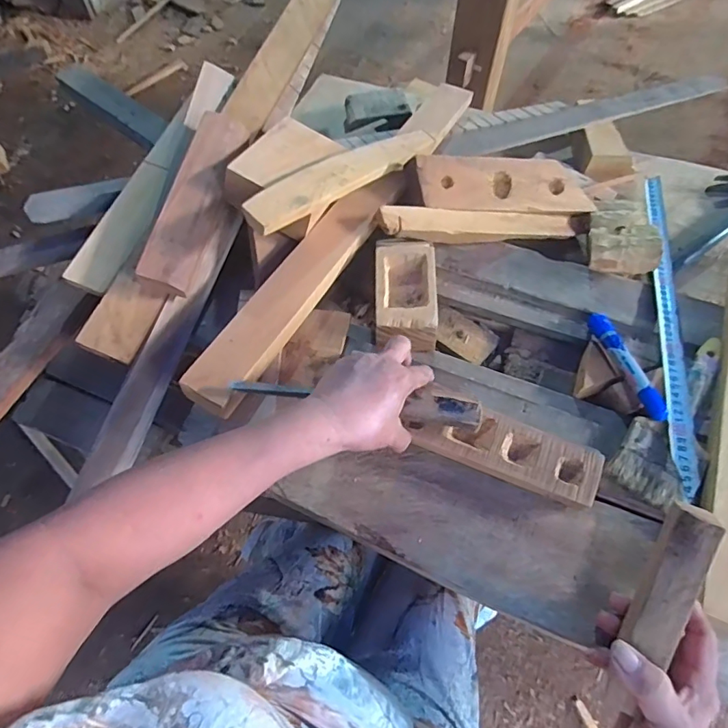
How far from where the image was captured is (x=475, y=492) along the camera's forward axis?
1.535 ft

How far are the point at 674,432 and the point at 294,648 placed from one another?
38.9 centimetres

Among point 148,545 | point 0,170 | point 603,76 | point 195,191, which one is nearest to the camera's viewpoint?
point 148,545

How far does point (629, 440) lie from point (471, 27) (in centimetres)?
139.7

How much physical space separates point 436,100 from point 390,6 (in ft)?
6.92

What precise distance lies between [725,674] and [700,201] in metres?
0.61

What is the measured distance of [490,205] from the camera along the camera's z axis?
1.941 ft

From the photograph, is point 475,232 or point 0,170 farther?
point 0,170

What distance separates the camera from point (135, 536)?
11.85 inches

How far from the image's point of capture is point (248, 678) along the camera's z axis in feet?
1.07

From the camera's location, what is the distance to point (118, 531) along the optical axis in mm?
294

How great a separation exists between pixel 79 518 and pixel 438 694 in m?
0.35

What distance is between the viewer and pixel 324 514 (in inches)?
18.43

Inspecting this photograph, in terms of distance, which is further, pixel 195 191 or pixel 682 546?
pixel 195 191

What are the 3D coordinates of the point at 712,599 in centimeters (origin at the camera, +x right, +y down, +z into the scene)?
(28.0, 18.9, 39.3)

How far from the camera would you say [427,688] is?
448 millimetres

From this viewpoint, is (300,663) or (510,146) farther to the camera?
(510,146)

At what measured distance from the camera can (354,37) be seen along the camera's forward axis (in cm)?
208.5

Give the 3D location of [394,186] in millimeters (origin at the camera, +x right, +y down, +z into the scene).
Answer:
(37, -218, 601)

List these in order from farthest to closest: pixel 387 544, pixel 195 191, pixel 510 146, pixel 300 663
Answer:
pixel 510 146, pixel 195 191, pixel 387 544, pixel 300 663

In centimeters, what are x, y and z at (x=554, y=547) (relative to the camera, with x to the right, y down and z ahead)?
(17.2, 16.6, 44.3)

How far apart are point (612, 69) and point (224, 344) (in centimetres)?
237.0

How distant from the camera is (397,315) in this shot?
1.680 ft
